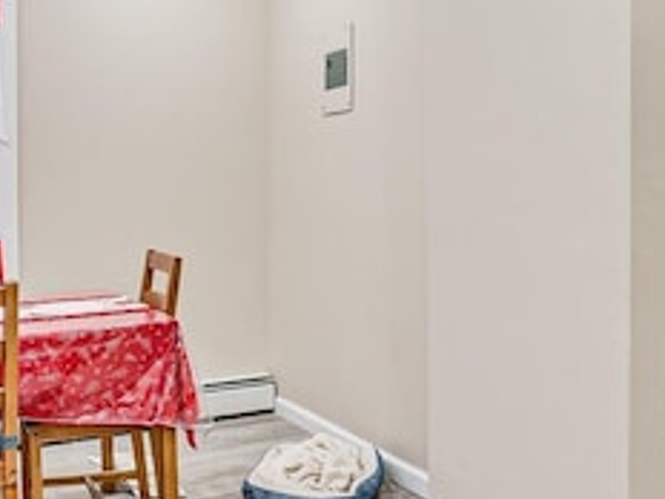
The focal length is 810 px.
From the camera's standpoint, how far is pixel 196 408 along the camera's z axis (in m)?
2.62

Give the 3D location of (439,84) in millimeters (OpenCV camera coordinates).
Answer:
(339, -547, 2670)

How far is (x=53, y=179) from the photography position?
3.70 meters

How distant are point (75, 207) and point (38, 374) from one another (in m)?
1.57

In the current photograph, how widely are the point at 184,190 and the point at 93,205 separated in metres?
0.48

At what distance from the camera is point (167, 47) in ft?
12.9

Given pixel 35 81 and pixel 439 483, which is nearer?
pixel 439 483

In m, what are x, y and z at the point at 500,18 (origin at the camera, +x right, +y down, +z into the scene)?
(0.49, -0.69, 2.42)

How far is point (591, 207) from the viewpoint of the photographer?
2180 millimetres

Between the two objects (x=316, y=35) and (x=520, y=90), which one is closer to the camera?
(x=520, y=90)

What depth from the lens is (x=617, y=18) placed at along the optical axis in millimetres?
2076

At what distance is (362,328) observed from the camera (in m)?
3.55

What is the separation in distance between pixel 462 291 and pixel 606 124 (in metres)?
0.73

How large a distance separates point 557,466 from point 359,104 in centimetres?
173

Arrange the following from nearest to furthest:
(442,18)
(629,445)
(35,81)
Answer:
1. (629,445)
2. (442,18)
3. (35,81)

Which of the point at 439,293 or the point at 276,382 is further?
the point at 276,382

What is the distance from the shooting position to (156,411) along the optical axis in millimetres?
2538

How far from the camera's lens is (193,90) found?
4.02 meters

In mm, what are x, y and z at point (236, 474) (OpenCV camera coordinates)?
(-419, 932, 3410)

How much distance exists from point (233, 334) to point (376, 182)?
1292mm

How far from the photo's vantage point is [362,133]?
347cm

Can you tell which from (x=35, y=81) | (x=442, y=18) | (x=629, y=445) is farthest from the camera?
(x=35, y=81)

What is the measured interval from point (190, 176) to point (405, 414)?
1624 mm
